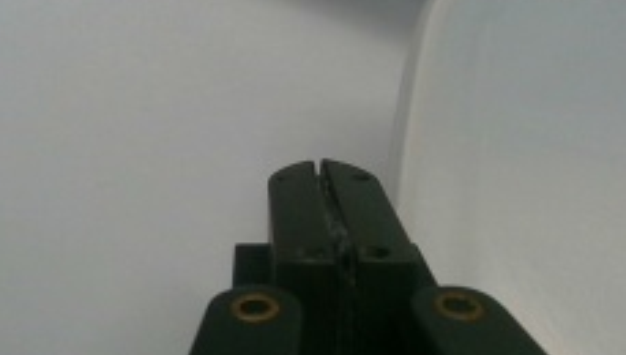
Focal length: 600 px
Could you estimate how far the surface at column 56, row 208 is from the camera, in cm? 18 cm.
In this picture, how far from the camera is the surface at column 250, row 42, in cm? It's roughly 21 cm from the lens.
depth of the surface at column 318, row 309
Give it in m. It's about 0.08 m away.
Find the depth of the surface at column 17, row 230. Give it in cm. Roughly 18 cm from the viewpoint.
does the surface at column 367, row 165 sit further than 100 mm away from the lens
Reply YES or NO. YES
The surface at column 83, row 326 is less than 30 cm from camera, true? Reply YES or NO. YES
